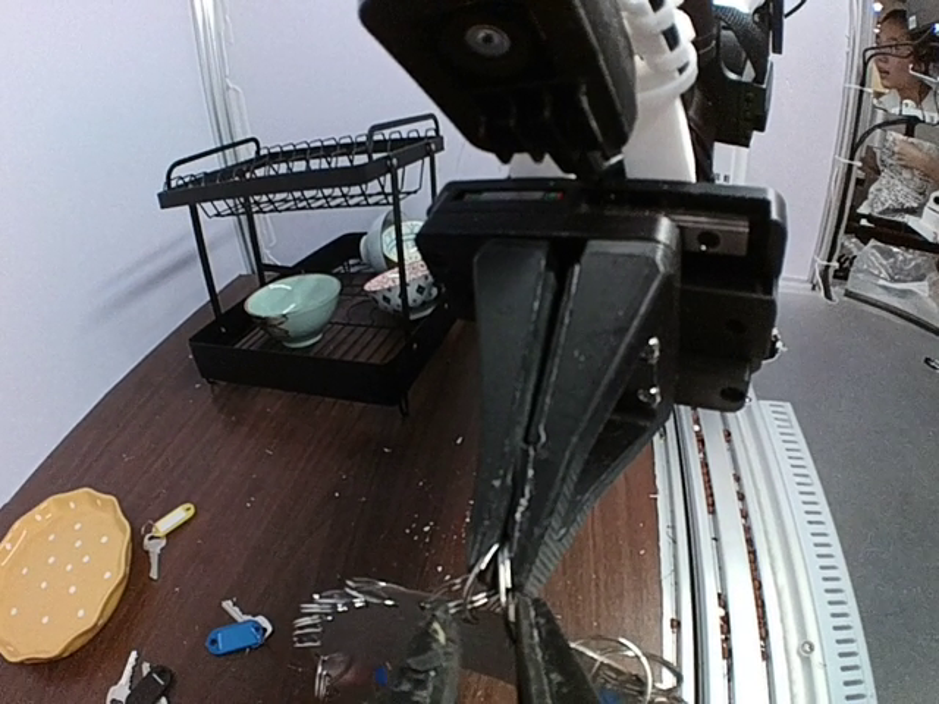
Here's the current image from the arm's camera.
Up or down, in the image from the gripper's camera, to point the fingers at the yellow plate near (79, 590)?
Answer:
down
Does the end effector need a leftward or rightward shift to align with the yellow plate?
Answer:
left
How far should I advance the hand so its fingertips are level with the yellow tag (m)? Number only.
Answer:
0.22
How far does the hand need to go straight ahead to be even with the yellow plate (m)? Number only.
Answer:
0.12
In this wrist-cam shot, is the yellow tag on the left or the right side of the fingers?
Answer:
left
